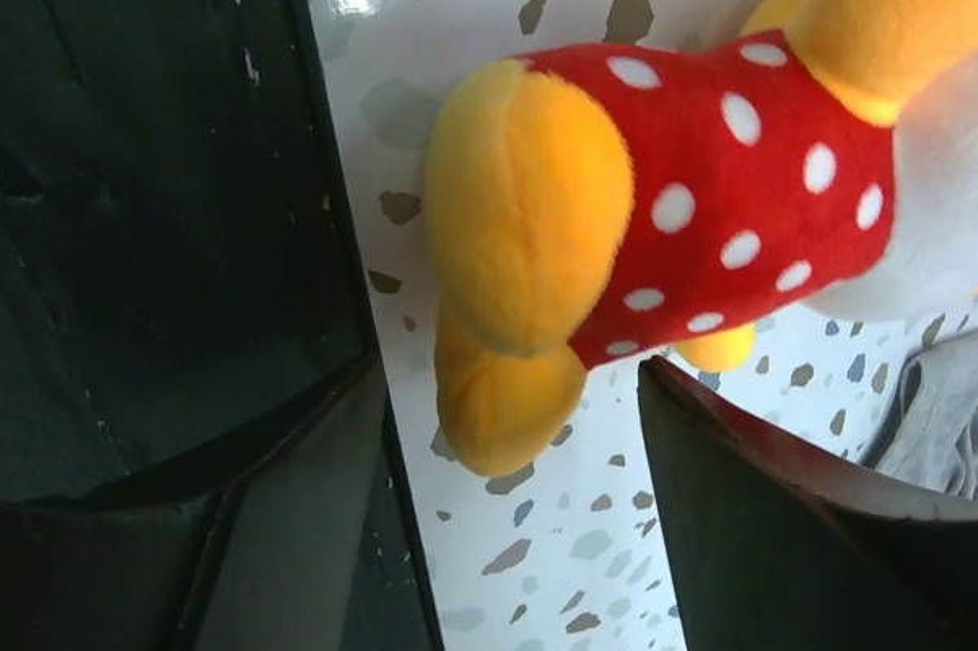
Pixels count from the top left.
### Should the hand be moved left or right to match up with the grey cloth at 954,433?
right

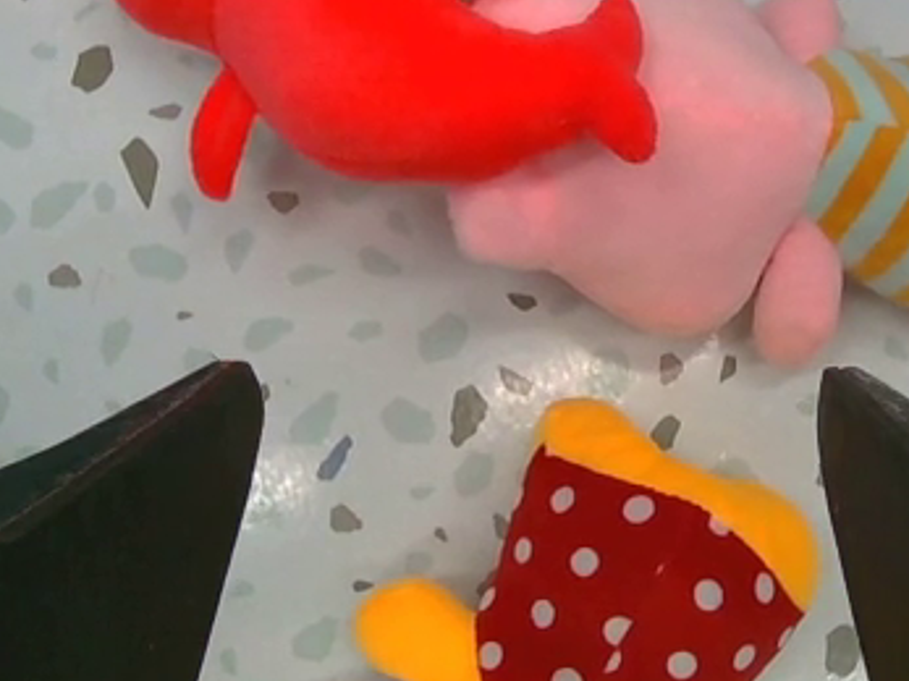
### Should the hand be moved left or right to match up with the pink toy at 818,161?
right

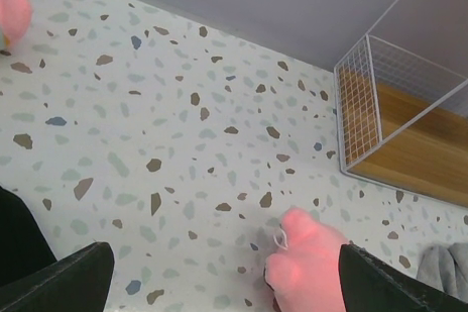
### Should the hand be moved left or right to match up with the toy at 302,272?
right

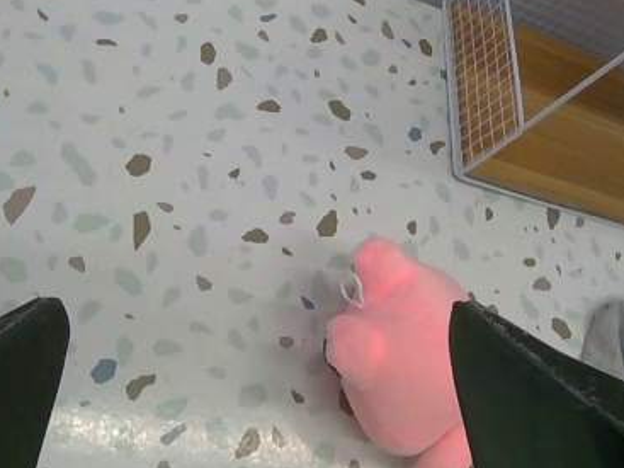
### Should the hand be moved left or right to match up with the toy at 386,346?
right

